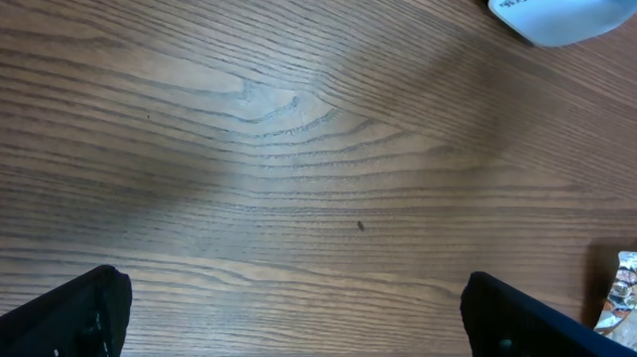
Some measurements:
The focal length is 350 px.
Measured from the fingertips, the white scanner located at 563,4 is 28.5 cm away.
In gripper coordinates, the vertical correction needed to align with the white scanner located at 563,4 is 6.5 cm up.
